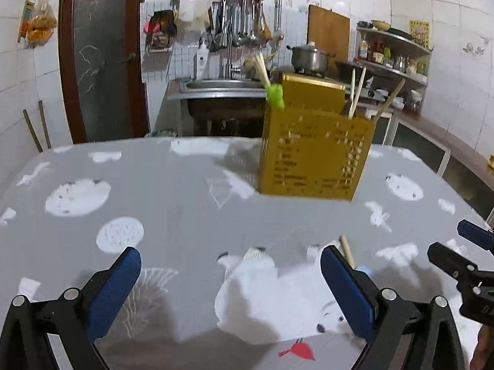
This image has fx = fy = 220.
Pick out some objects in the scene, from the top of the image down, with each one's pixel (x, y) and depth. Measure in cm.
1. wooden cutting board: [329, 30]; 128.2 cm
2. metal ladle: [240, 39]; 117.7 cm
3. silver cooking pot: [308, 57]; 107.8 cm
4. metal sink: [181, 89]; 97.2 cm
5. green plastic object: [274, 96]; 23.1 cm
6. wooden stick: [346, 249]; 22.2 cm

